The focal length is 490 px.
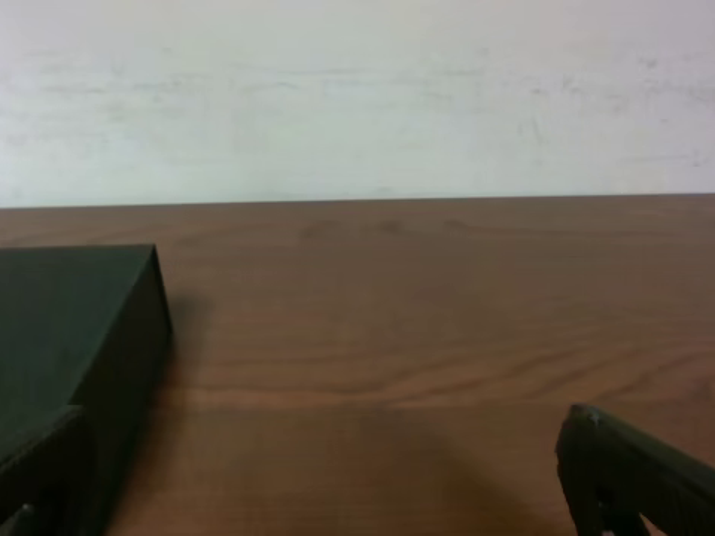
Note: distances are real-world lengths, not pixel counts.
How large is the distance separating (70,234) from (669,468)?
591 mm

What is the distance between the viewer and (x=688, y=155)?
0.647m

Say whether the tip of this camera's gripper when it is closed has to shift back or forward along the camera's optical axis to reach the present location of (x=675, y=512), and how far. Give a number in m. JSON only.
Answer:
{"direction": "back", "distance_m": 0.028}

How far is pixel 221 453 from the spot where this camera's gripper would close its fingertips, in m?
0.223

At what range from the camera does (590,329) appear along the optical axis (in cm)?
40.7

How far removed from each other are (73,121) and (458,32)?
45.5cm

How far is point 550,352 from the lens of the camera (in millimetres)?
381

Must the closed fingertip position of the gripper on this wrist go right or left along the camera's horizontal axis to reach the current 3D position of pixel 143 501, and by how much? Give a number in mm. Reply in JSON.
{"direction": "left", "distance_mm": 111}

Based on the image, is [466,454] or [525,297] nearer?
[466,454]

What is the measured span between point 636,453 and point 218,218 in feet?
1.783

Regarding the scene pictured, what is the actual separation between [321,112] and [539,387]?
38.7cm

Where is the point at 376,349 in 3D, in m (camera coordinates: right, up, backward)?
(0.014, -0.063, -0.376)

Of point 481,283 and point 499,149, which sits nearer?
point 481,283

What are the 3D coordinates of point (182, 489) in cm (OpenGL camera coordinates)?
(-10.0, -12.6, -26.7)

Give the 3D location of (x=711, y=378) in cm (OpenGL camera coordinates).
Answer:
(25.2, -7.9, -36.3)

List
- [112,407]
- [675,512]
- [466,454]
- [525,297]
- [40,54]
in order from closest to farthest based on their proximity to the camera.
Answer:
1. [675,512]
2. [112,407]
3. [466,454]
4. [525,297]
5. [40,54]

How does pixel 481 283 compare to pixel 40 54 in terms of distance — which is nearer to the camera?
pixel 481 283

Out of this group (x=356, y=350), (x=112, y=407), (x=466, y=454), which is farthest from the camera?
(x=356, y=350)

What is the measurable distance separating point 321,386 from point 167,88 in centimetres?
39.9

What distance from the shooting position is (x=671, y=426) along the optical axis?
0.324 m

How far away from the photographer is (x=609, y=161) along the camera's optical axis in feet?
2.099

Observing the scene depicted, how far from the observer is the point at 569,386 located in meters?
0.350

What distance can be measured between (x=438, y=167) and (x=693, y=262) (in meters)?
0.287

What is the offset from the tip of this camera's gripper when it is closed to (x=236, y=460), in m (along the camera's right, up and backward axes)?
(-0.065, -0.081, -0.189)

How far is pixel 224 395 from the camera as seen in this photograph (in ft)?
1.080

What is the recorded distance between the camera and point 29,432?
0.076 meters

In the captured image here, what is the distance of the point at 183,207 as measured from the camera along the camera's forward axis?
593 mm
